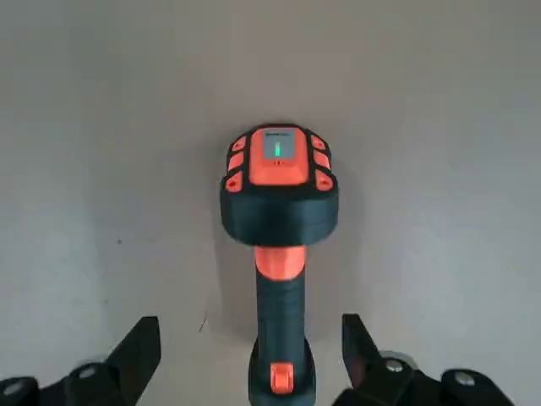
the scanner at column 280, row 220 camera range	17.2 cm
the scanner at column 280, row 220 distance from pixel column 323, row 74	12.6 cm
true distance pixel column 366, row 314 to pixel column 419, row 29	22.3 cm
pixel column 366, row 314 z distance from camera	27.5 cm
straight-line distance pixel column 171, row 42 to pixel column 401, row 34	16.4 cm
pixel column 419, row 29 z distance from camera	22.9 cm
measured depth of pixel column 401, row 34	23.0 cm
